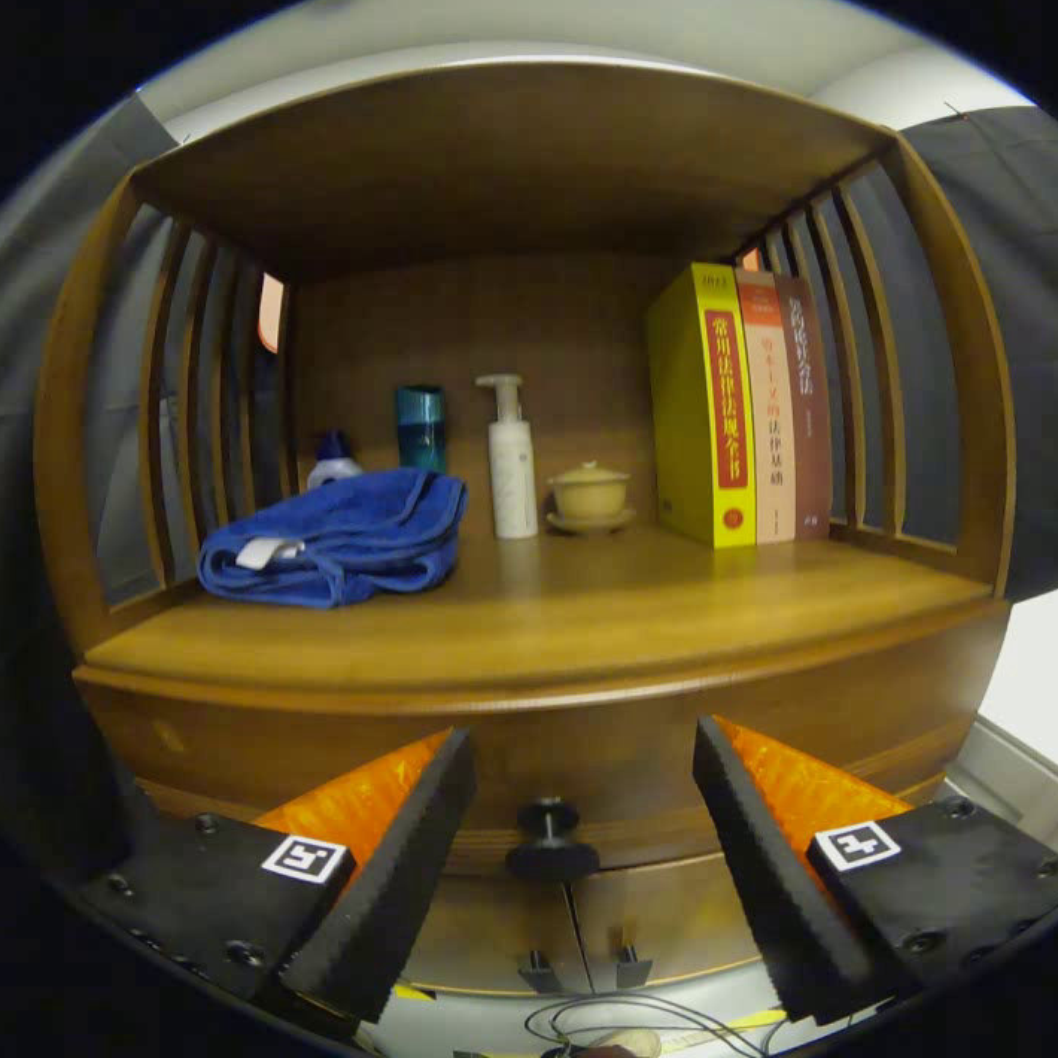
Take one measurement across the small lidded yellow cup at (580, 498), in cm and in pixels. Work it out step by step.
Real size ≈ 7.9 cm
Edge pixels: (547, 498), (626, 498)
Size in the image = 626 - 547 = 79 px
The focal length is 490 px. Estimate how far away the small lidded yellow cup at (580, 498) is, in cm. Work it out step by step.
Depth = focal length · real size / size in the image = 490 · 7.9 / 79 = 49.0 cm
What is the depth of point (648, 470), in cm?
56.1
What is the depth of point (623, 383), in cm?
54.0
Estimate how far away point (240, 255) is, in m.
0.32
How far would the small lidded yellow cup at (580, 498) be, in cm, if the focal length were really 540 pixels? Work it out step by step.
Depth = focal length · real size / size in the image = 540 · 7.9 / 79 = 54.0 cm
